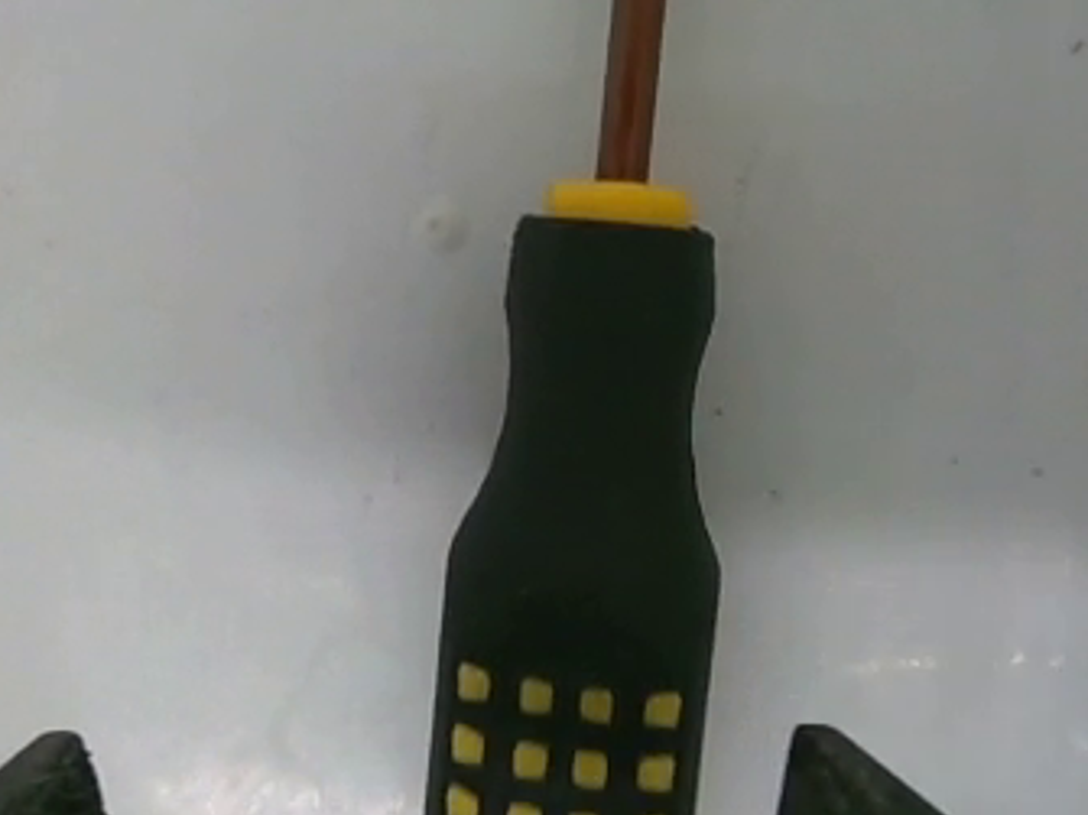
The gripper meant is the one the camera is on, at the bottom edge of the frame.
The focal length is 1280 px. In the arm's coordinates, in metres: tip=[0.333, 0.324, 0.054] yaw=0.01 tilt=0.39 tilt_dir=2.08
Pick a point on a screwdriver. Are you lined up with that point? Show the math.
Screwdriver: pixel (582, 560)
Where the gripper would land: (464, 736)
Error right in the image ≈ 0.009 m
Error up in the image ≈ 0.015 m
Image right, in the arm's axes = (cos(yaw), sin(yaw)) = (cos(0.01), sin(0.01)) = (1.000, 0.010)
Image up, in the arm's axes = (-sin(yaw), cos(yaw)) = (-0.010, 1.000)
Move = error right × image right + error up × image up = 0.009 × (1.000, 0.010) + 0.015 × (-0.010, 1.000) = (0.009, 0.015) m
Target = tip + move = (0.333, 0.324) + (0.009, 0.015) = (0.342, 0.339) m
Distance to move = √(0.009² + 0.015²) = 0.017 m
Lined up (within 0.02 m)? 0.017 < 0.02, so yes
